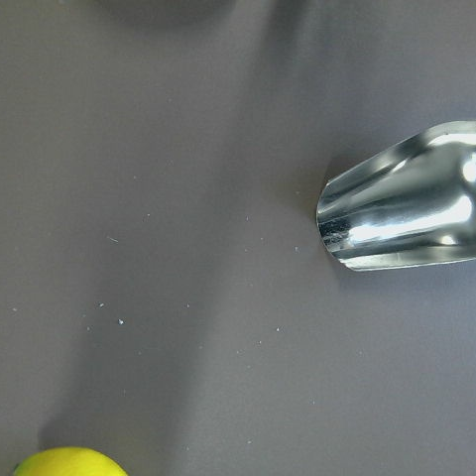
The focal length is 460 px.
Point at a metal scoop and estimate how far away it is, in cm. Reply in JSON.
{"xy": [428, 198], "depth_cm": 31.9}
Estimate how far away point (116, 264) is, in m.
0.344
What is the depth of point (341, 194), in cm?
33.1
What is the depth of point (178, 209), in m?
0.346
